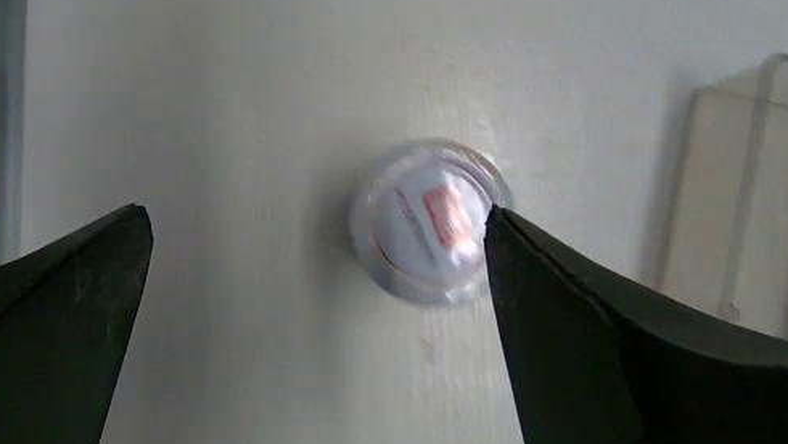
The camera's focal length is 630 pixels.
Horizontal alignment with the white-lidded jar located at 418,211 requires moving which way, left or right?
Right.

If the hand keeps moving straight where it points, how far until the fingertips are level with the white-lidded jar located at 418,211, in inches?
Roughly 1.8 in.

